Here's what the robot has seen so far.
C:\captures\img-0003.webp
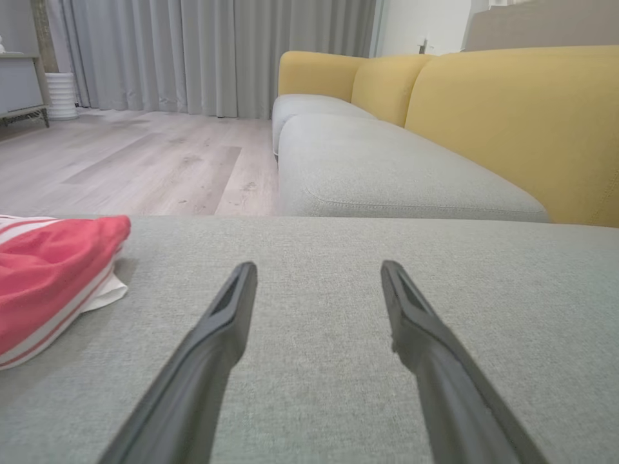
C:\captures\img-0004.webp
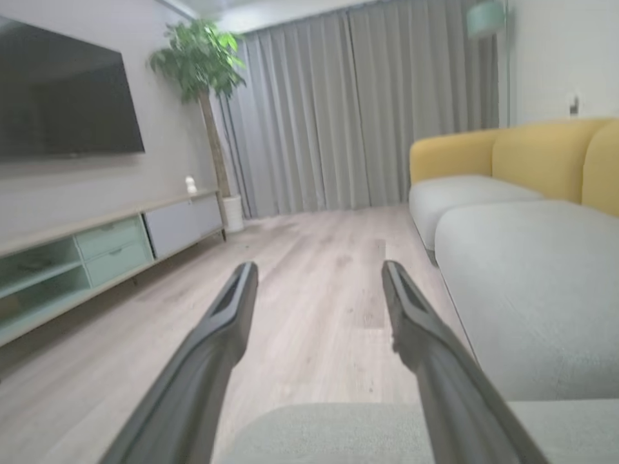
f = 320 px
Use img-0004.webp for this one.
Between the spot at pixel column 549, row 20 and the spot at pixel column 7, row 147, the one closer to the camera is the spot at pixel column 7, row 147.
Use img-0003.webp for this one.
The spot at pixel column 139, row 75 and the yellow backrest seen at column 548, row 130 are 3.63 m apart.
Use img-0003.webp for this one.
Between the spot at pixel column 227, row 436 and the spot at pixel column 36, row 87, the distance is 3.00 m.
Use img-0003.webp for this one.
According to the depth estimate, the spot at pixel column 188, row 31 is 3.10 m from the camera.
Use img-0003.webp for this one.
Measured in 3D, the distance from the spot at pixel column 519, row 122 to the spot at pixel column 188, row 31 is 3.29 m.
